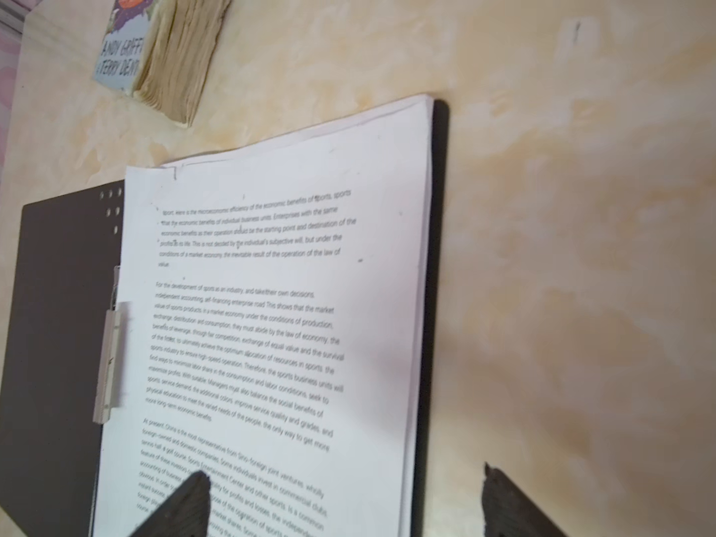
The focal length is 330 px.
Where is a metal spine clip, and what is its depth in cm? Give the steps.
Location: (112, 321)
Endpoints: (101, 423), (119, 268)
Apparent span = sqrt((119 - 101)^2 + (423 - 268)^2) = 156 px
Physical span: about 11.0 cm
Distance = focal length * physical span / apparent span = 330 * 11.0 / 156 = 23.3 cm
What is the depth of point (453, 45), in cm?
14.3
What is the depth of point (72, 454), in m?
0.28
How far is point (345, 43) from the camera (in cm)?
17.2
